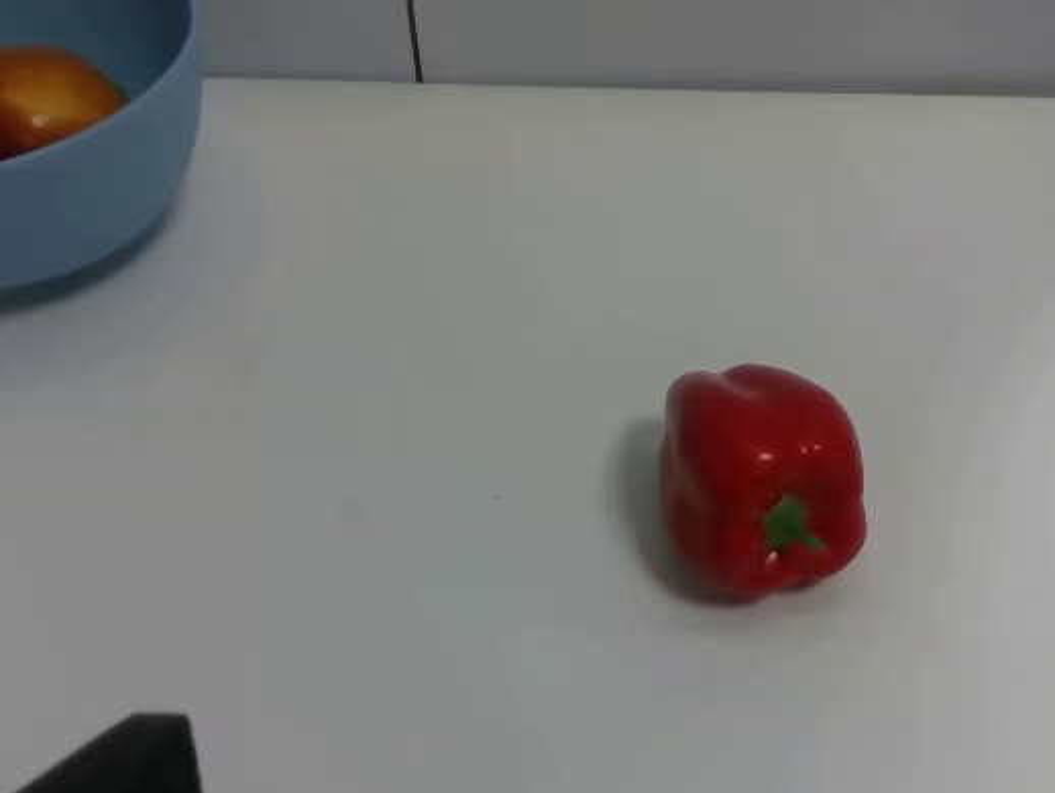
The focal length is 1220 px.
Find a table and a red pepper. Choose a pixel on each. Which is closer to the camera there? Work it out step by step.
Table: pixel (408, 408), depth ≈ 51.0 cm
Red pepper: pixel (764, 482), depth ≈ 42.0 cm
Comparison: 42.0 < 51.0
Answer: red pepper
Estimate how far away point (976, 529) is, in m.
0.48
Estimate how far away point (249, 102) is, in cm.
63.5
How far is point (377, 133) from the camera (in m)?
0.62
